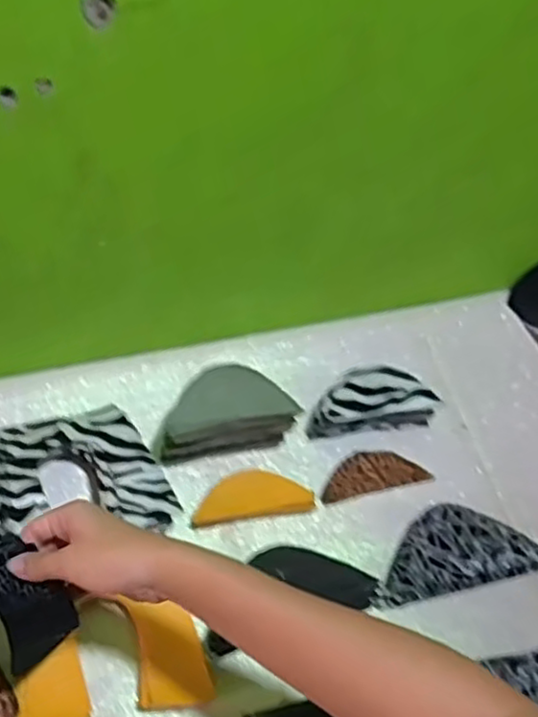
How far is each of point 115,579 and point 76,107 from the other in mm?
314

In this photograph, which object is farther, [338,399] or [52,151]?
[338,399]

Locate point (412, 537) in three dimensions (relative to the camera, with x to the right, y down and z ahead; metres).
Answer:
(0.128, 0.162, 0.651)

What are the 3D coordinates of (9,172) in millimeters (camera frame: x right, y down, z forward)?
(-188, -131, 527)

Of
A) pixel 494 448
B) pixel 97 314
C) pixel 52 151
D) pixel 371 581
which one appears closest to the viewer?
pixel 52 151

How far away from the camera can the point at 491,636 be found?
62.7 cm

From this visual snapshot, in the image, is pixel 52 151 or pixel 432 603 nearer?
pixel 52 151

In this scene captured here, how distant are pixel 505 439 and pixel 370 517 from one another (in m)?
0.169

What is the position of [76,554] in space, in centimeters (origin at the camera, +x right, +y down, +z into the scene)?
(-12.1, 12.2, 42.3)

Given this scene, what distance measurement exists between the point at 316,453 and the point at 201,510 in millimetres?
130

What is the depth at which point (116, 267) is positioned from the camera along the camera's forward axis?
629 millimetres

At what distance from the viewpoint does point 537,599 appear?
25.64 inches

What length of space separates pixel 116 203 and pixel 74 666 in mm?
370

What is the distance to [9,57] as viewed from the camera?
0.474 meters

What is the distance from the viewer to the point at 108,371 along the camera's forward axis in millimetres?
721

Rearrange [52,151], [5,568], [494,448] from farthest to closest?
1. [494,448]
2. [52,151]
3. [5,568]

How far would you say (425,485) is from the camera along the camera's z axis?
2.308 ft

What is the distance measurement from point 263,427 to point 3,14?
366mm

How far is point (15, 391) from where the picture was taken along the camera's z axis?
69.5cm

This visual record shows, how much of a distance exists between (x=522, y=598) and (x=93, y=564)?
413 millimetres

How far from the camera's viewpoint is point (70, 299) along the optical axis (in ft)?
2.115

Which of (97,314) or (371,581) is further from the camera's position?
(97,314)

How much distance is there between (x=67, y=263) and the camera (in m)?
0.610
